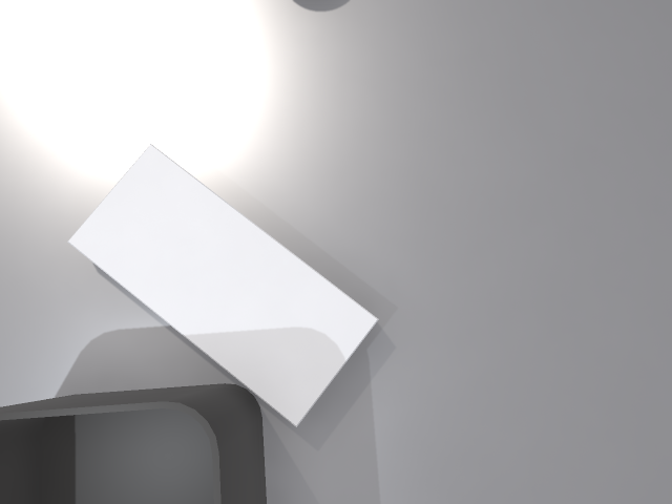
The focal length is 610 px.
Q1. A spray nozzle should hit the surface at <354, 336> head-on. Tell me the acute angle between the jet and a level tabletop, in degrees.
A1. 90 deg

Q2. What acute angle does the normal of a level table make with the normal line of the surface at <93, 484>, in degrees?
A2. 0 deg

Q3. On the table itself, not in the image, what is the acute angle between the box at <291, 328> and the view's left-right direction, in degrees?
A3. 38 deg

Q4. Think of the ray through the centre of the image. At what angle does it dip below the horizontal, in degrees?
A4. 81 deg

